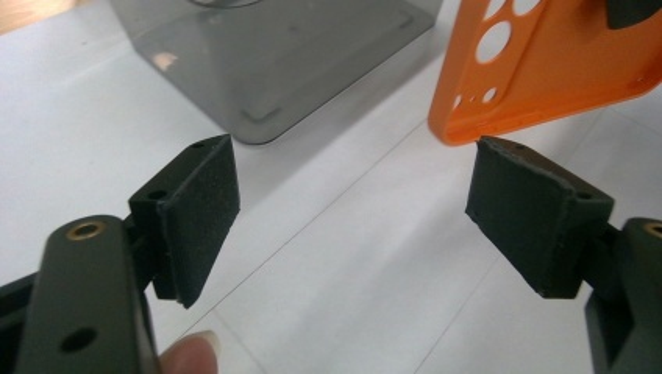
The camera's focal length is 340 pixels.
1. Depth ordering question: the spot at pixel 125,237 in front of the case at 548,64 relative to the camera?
Yes.
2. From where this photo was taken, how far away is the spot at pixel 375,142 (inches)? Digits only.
9.2
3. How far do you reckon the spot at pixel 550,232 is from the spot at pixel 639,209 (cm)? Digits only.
20.5
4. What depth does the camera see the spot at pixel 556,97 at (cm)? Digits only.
17.1
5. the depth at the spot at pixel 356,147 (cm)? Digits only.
23.2
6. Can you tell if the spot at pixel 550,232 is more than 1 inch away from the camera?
Yes.
